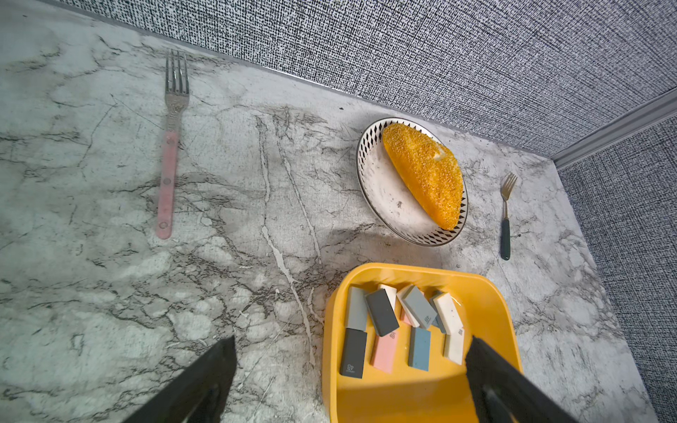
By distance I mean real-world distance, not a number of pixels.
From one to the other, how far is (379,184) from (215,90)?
25.1cm

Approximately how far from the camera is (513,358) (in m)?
0.277

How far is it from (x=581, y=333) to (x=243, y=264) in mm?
611

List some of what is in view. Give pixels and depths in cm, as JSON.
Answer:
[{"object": "pink-handled fork", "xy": [168, 161], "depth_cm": 25.3}, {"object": "box", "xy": [421, 396], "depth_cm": 28.2}]

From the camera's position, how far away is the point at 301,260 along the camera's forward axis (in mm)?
281

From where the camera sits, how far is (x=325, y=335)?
0.802 feet

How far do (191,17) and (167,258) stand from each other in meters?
0.299

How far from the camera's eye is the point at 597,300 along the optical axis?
19.91 inches

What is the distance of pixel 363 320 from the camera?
270 mm

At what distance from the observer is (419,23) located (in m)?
0.354

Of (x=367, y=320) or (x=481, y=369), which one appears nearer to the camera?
(x=481, y=369)

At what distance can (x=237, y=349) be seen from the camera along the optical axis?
229 mm

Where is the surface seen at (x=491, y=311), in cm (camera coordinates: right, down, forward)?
(18.8, 11.6, 30.7)

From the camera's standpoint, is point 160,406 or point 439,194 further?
point 439,194

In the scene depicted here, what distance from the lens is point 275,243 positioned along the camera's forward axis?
0.902ft

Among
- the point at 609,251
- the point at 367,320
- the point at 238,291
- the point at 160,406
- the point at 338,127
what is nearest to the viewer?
the point at 160,406

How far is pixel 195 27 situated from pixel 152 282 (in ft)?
1.037

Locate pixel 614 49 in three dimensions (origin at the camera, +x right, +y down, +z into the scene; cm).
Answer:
(47.7, -27.8, 42.0)
